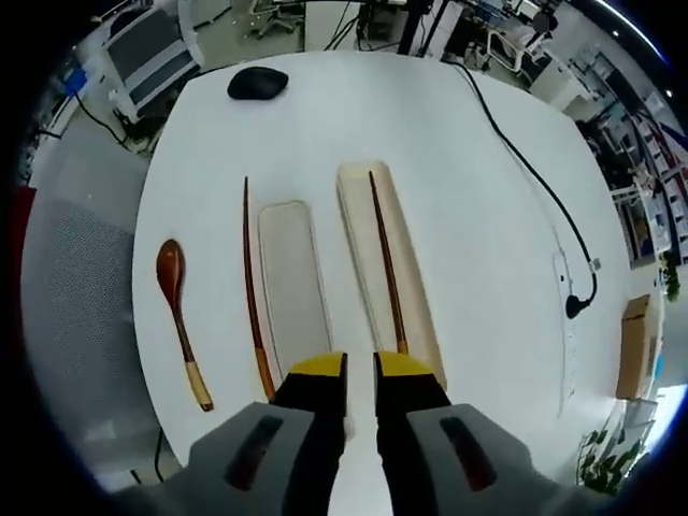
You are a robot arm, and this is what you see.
* **the grey tray at pixel x=296, y=280 camera range (centimetres):** 20.0
* **depth at the black mouse at pixel x=258, y=83 (centimetres):** 23.7
* **the brown wooden spoon at pixel x=177, y=312 z-depth (centimetres):** 17.2
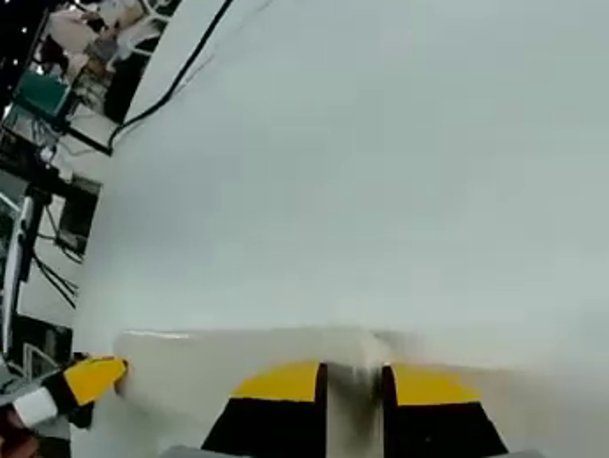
* **the case at pixel x=187, y=370 camera range (centimetres):** 19.8
* **depth at the spot at pixel x=412, y=83 (centimetres):** 17.6
* **the spot at pixel x=595, y=280 z-depth (centimetres):** 9.5
